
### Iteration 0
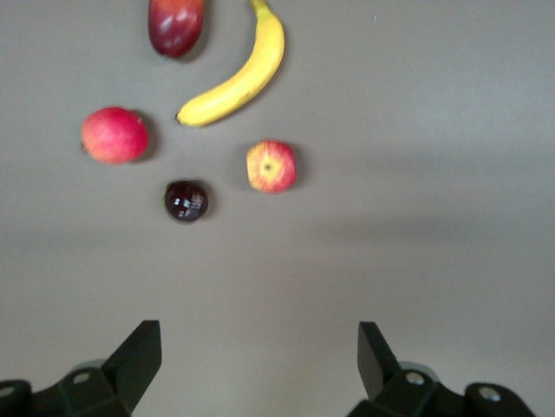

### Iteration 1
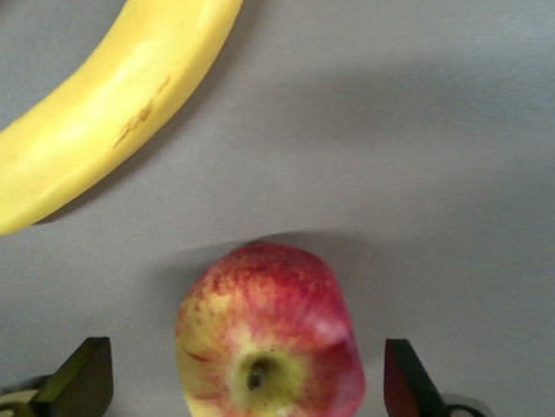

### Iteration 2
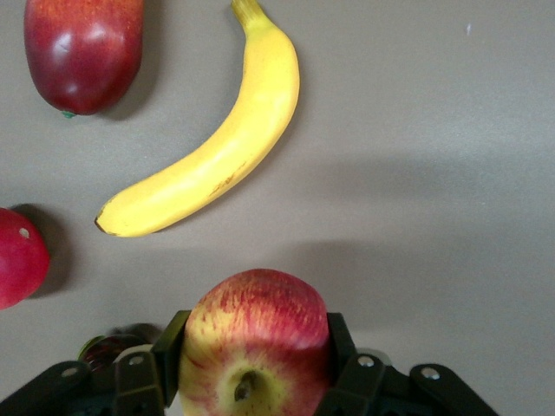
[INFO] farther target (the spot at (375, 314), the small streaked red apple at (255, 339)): spot at (375, 314)
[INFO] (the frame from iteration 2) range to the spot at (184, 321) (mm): 147
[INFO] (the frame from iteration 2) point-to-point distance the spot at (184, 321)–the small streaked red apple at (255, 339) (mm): 41
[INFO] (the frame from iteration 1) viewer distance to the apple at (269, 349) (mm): 153
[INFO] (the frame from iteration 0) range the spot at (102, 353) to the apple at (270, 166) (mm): 442
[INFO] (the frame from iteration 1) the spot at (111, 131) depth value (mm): 166
